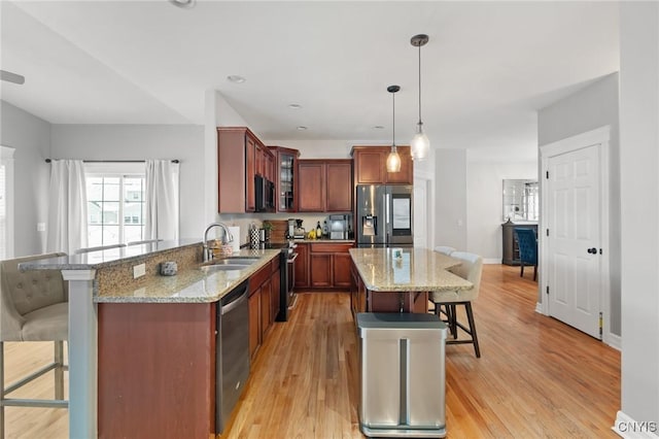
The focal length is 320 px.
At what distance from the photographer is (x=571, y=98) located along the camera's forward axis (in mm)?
3668

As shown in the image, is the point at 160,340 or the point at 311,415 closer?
the point at 160,340

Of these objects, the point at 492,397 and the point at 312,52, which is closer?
the point at 492,397

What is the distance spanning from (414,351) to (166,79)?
3.44 meters

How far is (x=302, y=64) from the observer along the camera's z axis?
293cm

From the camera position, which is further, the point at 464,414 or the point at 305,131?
the point at 305,131

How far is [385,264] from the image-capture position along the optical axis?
8.66 ft

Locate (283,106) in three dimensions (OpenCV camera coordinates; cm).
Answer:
(-59, -145, 407)

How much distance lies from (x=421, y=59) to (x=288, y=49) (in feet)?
3.89

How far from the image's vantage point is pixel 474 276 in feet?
9.12

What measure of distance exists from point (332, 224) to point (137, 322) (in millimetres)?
4301

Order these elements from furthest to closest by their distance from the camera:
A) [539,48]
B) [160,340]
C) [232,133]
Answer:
[232,133]
[539,48]
[160,340]

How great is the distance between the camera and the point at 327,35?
246cm

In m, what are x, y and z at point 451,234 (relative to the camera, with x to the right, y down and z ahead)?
(2.61, 0.32, 6.77)

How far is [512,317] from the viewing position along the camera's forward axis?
13.0ft

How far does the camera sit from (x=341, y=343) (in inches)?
125

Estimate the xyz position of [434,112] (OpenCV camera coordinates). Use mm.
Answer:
(1436, -1464, 4340)

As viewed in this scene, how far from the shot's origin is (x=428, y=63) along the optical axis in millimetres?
2922

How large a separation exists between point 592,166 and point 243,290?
148 inches

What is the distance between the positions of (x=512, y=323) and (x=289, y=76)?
12.4 feet

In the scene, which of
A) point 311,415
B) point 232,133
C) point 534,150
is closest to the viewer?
point 311,415

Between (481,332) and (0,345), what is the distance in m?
3.95

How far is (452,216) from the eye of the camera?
22.2 feet
